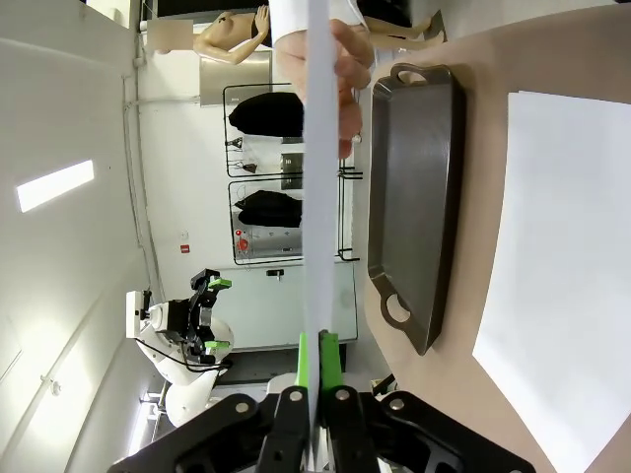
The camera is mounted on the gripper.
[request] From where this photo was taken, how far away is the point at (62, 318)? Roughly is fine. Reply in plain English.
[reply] 2.2 metres.
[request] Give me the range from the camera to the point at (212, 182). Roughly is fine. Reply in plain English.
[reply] Roughly 4.2 metres.
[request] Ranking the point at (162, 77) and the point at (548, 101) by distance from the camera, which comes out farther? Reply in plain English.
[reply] Looks like the point at (162, 77).
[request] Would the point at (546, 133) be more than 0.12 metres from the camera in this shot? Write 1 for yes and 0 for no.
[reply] 1
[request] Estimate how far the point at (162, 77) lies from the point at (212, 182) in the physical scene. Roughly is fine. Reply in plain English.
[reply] My estimate is 1.5 metres.
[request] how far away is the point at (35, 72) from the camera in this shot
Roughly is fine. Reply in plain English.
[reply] 1.8 metres or so.
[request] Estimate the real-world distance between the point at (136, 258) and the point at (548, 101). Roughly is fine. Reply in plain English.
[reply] Approximately 4.4 metres.
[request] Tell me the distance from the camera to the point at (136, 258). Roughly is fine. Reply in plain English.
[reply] Depth: 3.9 metres.
